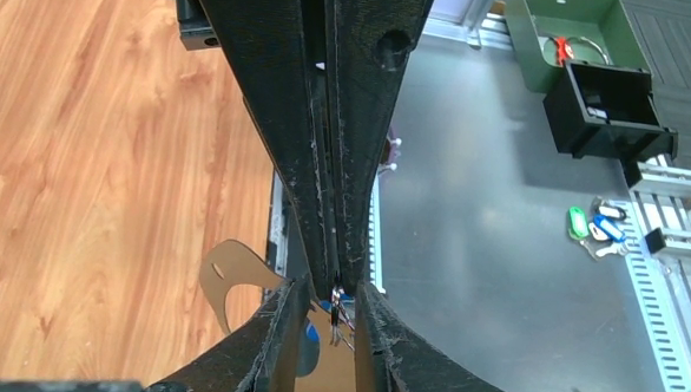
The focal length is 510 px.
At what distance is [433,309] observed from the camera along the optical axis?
0.569m

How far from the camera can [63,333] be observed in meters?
0.466

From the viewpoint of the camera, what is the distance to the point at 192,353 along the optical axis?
0.484 meters

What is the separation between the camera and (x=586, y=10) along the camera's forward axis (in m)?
0.925

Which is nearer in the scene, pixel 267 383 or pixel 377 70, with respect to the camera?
pixel 267 383

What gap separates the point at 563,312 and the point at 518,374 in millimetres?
108

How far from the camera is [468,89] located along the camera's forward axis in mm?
789

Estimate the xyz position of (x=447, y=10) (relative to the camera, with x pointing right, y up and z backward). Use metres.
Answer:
(0.164, 0.299, -0.848)

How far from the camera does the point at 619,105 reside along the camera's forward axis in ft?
2.678

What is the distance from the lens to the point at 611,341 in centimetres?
60.0

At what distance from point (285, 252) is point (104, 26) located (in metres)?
0.408

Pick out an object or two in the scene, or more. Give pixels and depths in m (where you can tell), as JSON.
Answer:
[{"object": "green box", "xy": [576, 19], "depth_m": 0.935}, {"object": "hoop", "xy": [328, 381]}, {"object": "key", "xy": [337, 314]}, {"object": "black box", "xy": [605, 109]}]

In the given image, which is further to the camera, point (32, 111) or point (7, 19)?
point (7, 19)

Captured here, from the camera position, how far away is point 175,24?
2.372 ft

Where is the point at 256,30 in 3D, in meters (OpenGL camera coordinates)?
(-0.018, 0.034, -0.106)

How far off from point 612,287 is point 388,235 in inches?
11.66

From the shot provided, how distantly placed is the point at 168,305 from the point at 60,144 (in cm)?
23.5

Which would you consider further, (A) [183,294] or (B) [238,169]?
(B) [238,169]
